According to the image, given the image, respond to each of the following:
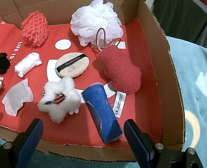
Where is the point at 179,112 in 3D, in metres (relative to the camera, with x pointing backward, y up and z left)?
(-0.093, -0.024, -0.068)

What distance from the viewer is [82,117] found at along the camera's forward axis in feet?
0.511

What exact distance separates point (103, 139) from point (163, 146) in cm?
8.0

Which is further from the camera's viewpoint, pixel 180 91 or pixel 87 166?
pixel 87 166

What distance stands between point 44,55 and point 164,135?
22.7 cm

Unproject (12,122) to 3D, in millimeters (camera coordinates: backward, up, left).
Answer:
(-139, -58, 132)

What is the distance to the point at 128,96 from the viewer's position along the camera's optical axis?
172 millimetres

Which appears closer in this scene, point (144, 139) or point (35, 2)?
point (144, 139)

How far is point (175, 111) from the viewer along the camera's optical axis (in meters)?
0.100

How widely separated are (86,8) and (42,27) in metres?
0.097

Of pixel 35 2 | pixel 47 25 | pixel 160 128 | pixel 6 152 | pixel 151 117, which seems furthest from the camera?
pixel 47 25

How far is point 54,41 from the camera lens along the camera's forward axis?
229mm

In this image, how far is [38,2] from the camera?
0.202m

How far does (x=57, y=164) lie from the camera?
0.410 ft

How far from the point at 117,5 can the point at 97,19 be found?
83 millimetres

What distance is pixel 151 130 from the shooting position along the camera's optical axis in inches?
5.39

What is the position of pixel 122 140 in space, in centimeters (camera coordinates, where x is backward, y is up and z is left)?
(-14.0, -6.8, -2.6)

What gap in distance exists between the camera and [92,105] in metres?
0.149

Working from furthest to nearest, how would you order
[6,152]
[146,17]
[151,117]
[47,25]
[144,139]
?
[47,25] → [146,17] → [151,117] → [144,139] → [6,152]

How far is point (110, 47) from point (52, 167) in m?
0.180

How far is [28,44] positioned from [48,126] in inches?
7.59

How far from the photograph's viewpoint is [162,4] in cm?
76.1
